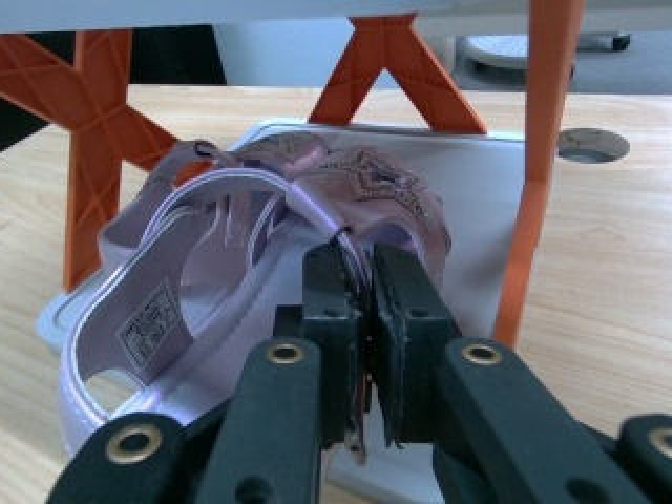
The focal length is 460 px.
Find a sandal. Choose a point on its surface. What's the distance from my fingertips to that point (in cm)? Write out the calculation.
Where the fingertips would meet: pixel (354, 278), depth: about 11.2 cm
Sandal: pixel (358, 204), depth: about 13.0 cm
Forward = object depth - fingertip depth = 13.0 - 11.2 = 1.8 cm
Right of the fingertips: about 0.2 cm
Down from the fingertips: about -2.0 cm
Distance = sqrt(forward^2 + right^2 + down^2) = sqrt(1.8^2 + 0.2^2 + (-2.0)^2) = 2.7 cm
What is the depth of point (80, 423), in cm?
9.5
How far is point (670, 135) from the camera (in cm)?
30.3
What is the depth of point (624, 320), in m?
0.20
